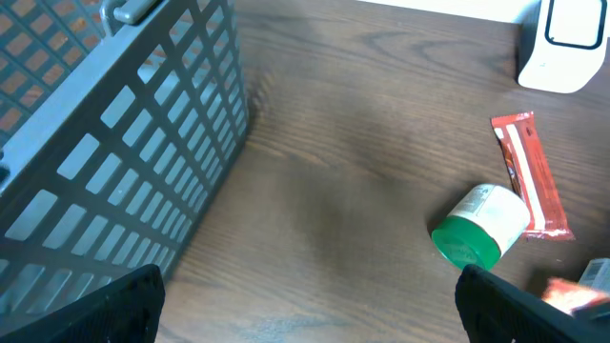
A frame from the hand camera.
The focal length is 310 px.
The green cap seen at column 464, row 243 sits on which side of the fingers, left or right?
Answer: The green cap seen at column 464, row 243? right.
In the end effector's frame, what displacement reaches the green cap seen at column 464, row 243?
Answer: You'd move 6.3 inches right, 5.1 inches down and 7.0 inches forward.
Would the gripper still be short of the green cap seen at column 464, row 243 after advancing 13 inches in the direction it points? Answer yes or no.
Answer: No
